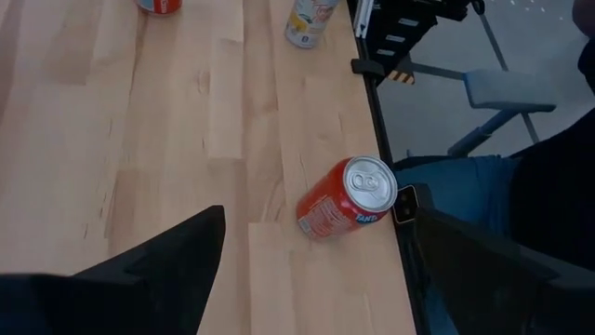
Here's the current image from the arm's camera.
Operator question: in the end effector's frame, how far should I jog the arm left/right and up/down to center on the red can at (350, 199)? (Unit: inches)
right 1.3 inches, down 2.2 inches
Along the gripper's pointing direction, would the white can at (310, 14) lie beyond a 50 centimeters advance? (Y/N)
N
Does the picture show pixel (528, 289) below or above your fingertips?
below
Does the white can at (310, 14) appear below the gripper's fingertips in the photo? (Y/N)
N
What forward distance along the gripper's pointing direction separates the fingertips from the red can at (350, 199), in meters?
0.140 meters
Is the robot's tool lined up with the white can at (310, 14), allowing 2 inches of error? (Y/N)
N
